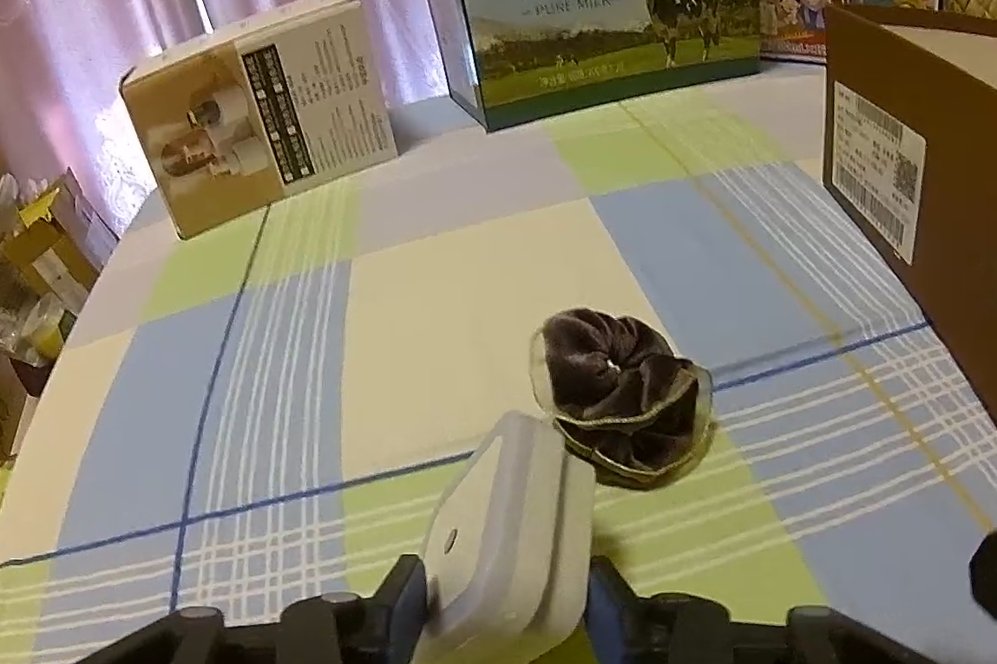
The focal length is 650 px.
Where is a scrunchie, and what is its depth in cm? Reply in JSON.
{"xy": [631, 406], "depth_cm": 21.1}
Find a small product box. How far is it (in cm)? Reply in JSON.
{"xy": [269, 106], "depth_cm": 40.5}
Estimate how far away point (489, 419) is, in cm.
25.8
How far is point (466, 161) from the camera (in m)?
0.442
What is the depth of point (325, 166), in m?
0.451
